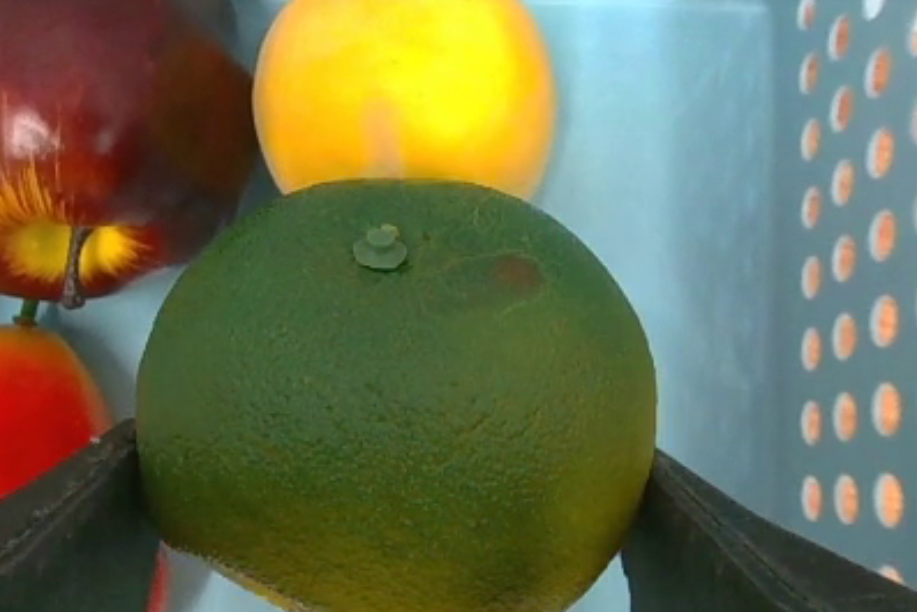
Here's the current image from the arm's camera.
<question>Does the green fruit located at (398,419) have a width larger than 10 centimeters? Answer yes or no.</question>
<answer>no</answer>
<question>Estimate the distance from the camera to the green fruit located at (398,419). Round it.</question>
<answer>about 11 centimeters</answer>
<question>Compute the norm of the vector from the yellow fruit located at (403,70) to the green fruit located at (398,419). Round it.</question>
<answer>about 8 centimeters</answer>
